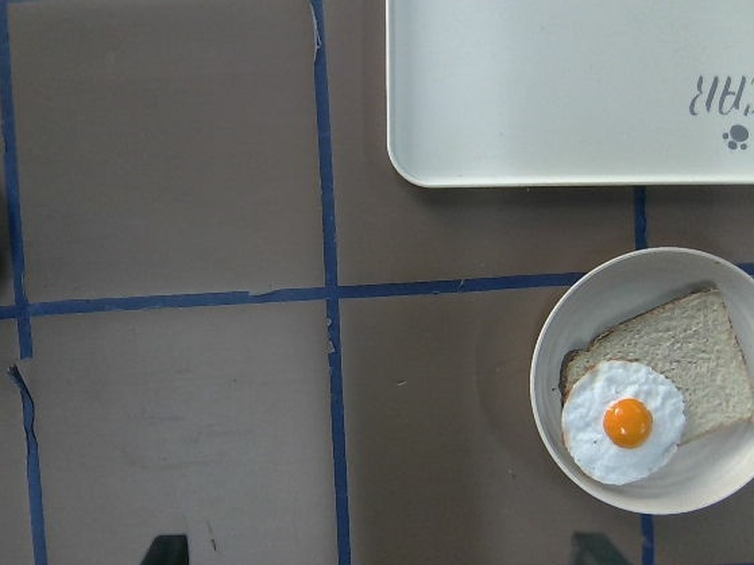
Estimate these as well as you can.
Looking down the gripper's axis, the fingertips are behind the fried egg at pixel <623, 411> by 30 cm.
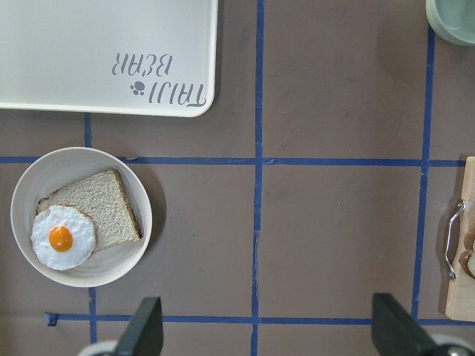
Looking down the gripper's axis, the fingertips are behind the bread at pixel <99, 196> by 33 cm.
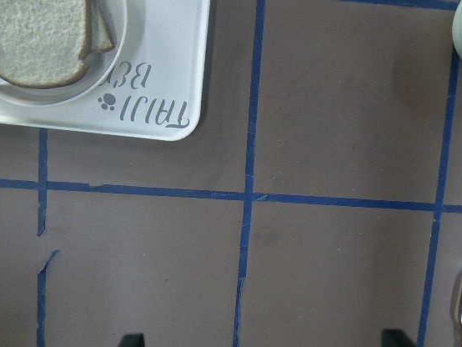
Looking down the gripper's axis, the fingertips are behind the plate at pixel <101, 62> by 30 cm.
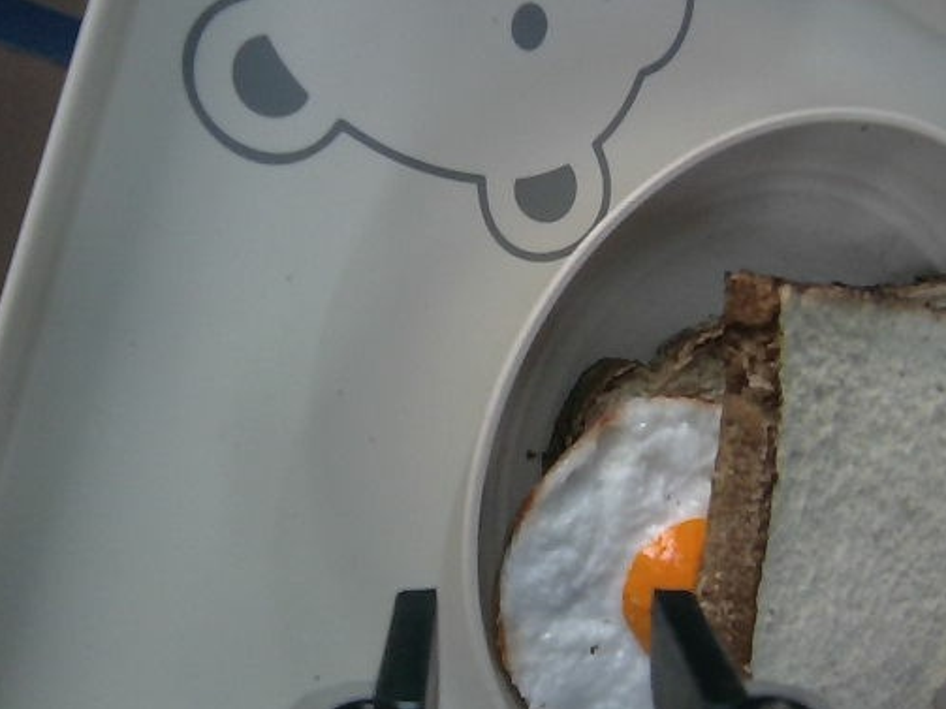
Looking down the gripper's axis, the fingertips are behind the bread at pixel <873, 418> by 5 cm.
